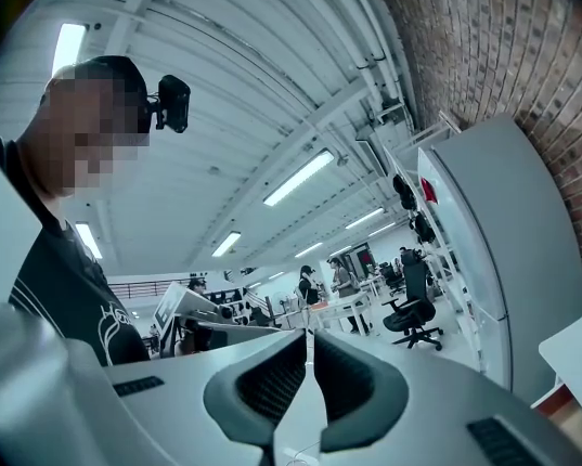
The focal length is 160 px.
If I drew a straight line from the point at [291, 254] to the point at [227, 257], how long would it be in metres? 1.85
If I drew a straight line from the point at [327, 121] to the point at [249, 229], how long would it be in metres? 3.01
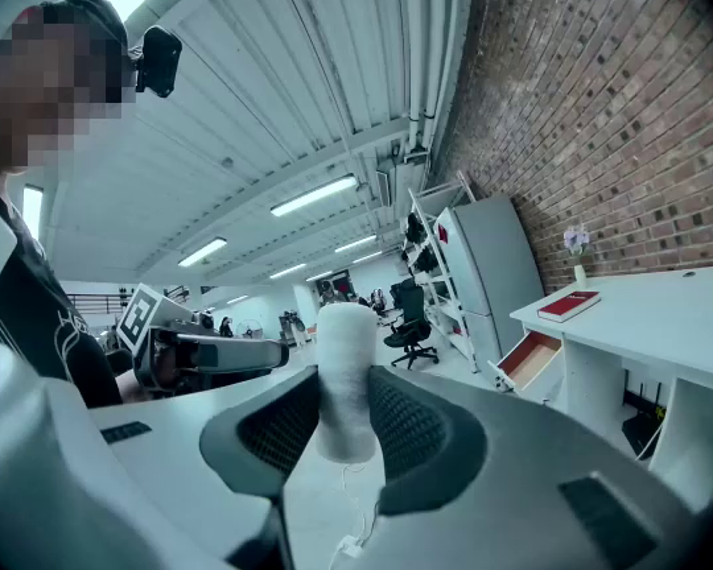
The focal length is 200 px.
If I drew a straight line from the point at [427, 100] to the point at [404, 316], how long would it be in metres? 2.74
If I drew a straight line from the point at [292, 174] to the point at [194, 129], how long would it be in metres? 1.27
